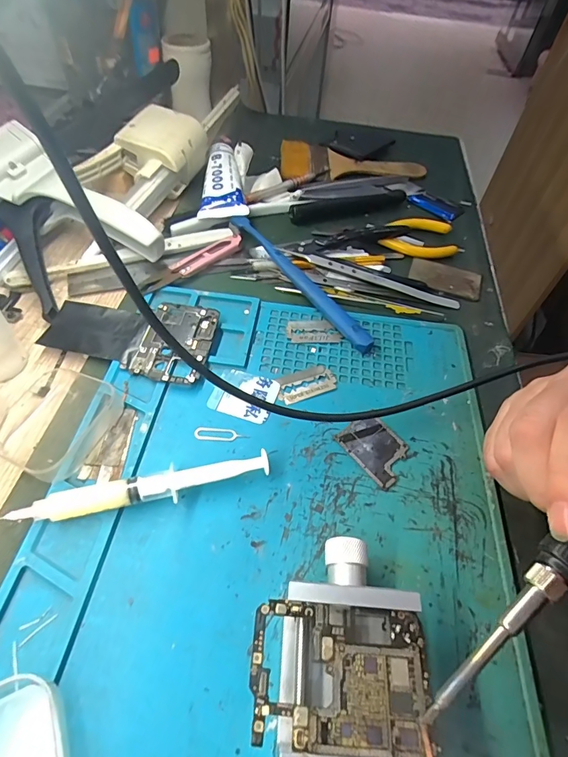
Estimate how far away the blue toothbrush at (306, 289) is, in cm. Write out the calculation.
Opposite edges: (237, 216), (370, 350)
Physical span parallel to the image plane ≈ 15.3 cm
Apparent span = √((370 − 237)² + (350 − 216)²) = 189 px
Focal length ≈ 410 px
Distance from the camera = focal length × physical span / apparent span = 410 × 15.3 / 189 = 33.2 cm
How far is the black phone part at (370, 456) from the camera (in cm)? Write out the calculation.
Opposite edges: (346, 427), (396, 480)
Physical span parallel to the image plane ≈ 4.5 cm
Apparent span = √((396 − 346)² + (480 − 427)²) = 73 px
Distance from the camera = focal length × physical span / apparent span = 410 × 4.5 / 73 = 25.3 cm
